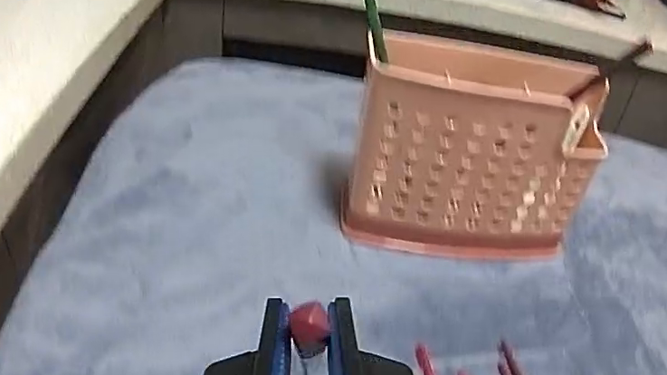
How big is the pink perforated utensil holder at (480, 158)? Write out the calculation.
True size ≈ 16.1 cm
Edge pixels: (461, 256), (496, 48)
Size in the image = √((496 - 461)² + (256 - 48)²) = 211 px
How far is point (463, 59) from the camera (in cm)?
39.2
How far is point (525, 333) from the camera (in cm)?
35.6
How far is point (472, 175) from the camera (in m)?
0.378
